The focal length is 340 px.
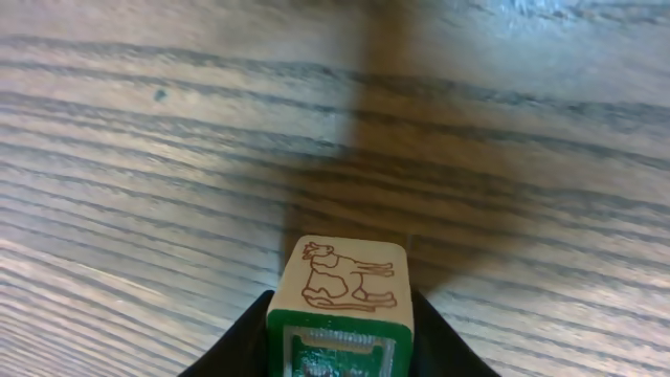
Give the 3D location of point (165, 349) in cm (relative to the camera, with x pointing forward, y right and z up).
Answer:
(12.2, -6.2, -5.8)

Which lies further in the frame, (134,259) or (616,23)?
(134,259)

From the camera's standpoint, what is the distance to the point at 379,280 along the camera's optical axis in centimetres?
8.0

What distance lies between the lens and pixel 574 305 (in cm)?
9.2

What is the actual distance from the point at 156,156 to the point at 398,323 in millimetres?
77

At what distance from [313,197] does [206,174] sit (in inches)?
1.20

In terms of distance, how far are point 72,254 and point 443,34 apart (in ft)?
0.427

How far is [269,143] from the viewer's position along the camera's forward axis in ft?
0.289

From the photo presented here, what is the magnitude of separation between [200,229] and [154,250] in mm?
19

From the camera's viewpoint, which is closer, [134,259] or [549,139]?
[549,139]

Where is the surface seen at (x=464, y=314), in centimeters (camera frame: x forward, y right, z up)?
(9.8, 3.7, -3.6)

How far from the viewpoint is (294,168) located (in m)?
0.089

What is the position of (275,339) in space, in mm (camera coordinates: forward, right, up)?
(74, -13, -33)

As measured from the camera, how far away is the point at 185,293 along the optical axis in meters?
0.111

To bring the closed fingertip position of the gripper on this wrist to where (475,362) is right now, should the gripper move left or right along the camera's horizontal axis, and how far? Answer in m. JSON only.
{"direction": "right", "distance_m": 0.025}

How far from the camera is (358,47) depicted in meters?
0.077

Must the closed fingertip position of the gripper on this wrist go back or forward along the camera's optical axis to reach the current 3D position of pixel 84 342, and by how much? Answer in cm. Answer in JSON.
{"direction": "forward", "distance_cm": 3.3}

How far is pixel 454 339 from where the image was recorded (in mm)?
67

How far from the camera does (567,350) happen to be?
0.097 m

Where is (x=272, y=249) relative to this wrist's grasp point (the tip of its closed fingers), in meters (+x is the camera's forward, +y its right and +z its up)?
(0.004, -0.018, 0.016)

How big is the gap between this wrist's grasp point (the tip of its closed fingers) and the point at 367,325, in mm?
27

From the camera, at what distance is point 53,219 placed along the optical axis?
0.355 feet

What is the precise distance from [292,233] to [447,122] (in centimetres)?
5.1

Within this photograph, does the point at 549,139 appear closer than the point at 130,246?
Yes

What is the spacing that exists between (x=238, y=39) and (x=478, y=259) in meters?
0.083
